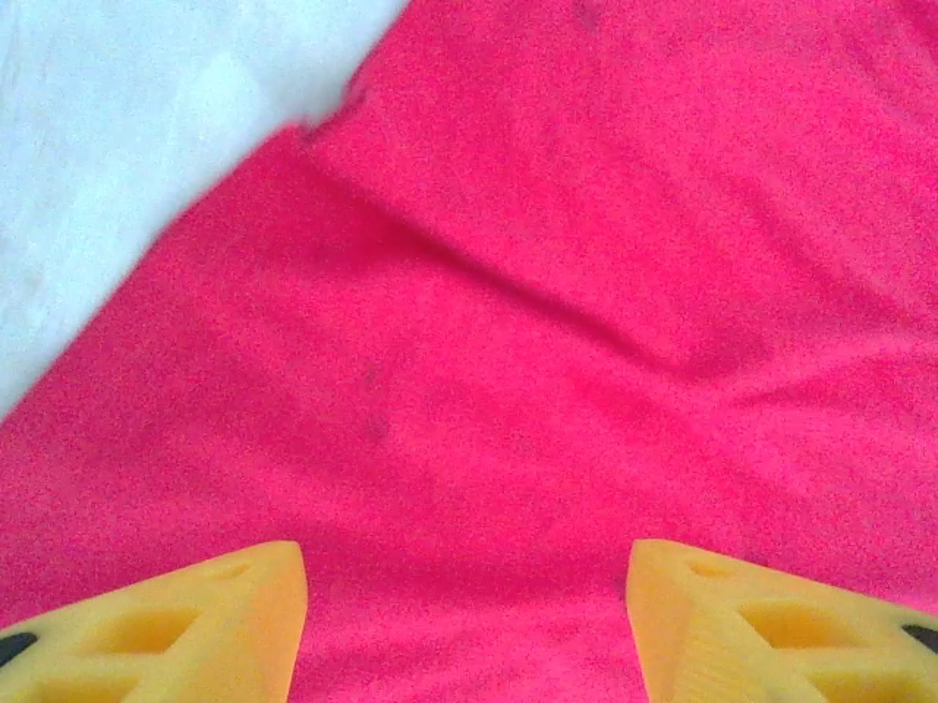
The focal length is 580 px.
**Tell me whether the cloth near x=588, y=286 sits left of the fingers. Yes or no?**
no

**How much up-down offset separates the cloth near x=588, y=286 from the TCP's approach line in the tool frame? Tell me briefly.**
A correction of 0.005 meters up.

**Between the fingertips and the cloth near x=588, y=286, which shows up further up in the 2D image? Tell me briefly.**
In the 2D image, the cloth near x=588, y=286 appears further up.

